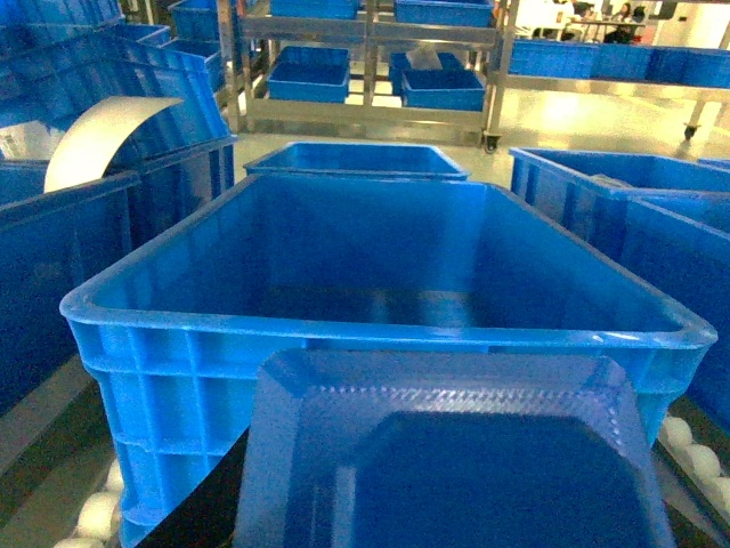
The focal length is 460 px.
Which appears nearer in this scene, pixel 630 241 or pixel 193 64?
pixel 630 241

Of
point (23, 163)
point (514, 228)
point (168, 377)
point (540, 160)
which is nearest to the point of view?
point (168, 377)

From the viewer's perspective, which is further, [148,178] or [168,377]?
[148,178]

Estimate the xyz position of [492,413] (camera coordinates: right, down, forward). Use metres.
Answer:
(0.017, 0.019, 0.067)

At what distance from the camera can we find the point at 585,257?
0.338 m

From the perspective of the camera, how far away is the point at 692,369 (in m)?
0.223

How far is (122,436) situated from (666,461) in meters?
0.424

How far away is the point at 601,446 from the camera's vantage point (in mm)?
63

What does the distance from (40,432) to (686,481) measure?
50.7 cm

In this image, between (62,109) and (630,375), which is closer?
(630,375)

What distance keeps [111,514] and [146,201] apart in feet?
1.383

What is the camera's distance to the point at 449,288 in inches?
25.22

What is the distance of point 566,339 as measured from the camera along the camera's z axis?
207 millimetres

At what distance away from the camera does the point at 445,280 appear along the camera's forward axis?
637mm

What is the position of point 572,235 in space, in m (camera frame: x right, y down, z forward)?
(0.162, -0.041, 0.381)

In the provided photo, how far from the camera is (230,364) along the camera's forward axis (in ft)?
0.703

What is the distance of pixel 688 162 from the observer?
90.9cm

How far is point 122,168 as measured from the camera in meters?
0.567

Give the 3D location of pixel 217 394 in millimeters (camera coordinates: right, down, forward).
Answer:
(-76, 53, 222)

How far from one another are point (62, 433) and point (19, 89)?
469 mm

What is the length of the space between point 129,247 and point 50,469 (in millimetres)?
292

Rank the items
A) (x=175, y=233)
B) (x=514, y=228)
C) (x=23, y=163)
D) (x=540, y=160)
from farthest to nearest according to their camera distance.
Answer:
(x=540, y=160)
(x=23, y=163)
(x=514, y=228)
(x=175, y=233)

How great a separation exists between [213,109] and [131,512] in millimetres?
826
